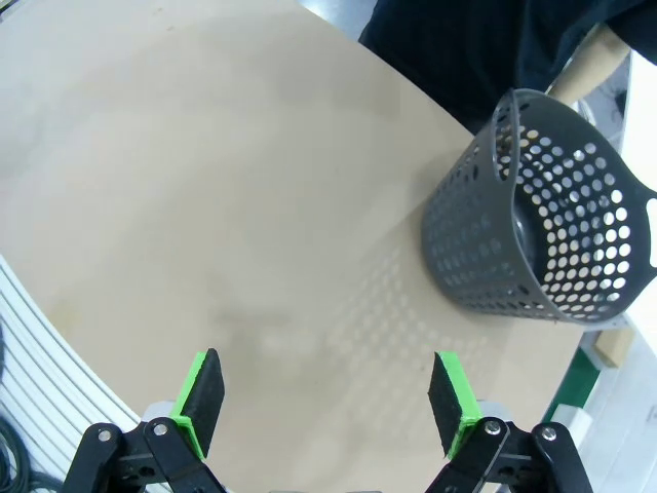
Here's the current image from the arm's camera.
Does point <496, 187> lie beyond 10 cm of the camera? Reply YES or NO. YES
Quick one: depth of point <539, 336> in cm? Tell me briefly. The camera is separated from point <539, 336> by 47.8 cm.
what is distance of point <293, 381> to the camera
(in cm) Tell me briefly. From where the picture was taken, point <293, 381> is about 39.9 cm away.
